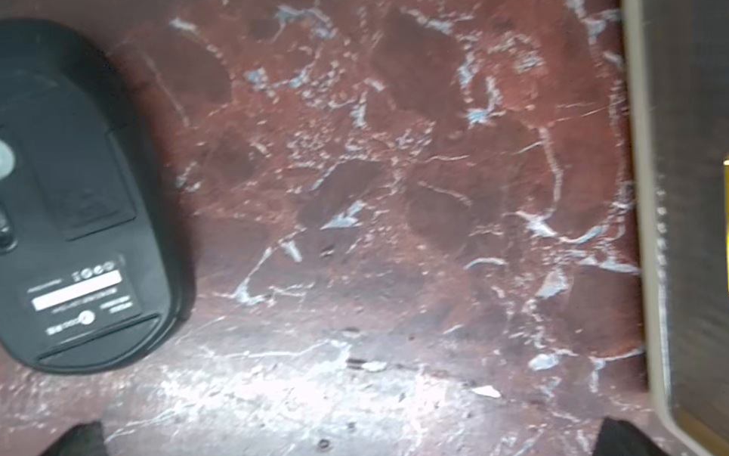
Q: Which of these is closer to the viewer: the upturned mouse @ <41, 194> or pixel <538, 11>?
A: The upturned mouse @ <41, 194>, I think.
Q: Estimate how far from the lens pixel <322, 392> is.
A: It's roughly 7.9 inches from the lens.
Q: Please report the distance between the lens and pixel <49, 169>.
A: The camera is 5.0 inches from pixel <49, 169>.
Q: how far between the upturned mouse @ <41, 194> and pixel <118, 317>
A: My estimate is 1.5 inches.
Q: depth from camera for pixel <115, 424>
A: It's 7.2 inches away.
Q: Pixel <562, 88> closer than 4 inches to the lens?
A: No
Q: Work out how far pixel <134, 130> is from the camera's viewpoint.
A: 5.3 inches from the camera.
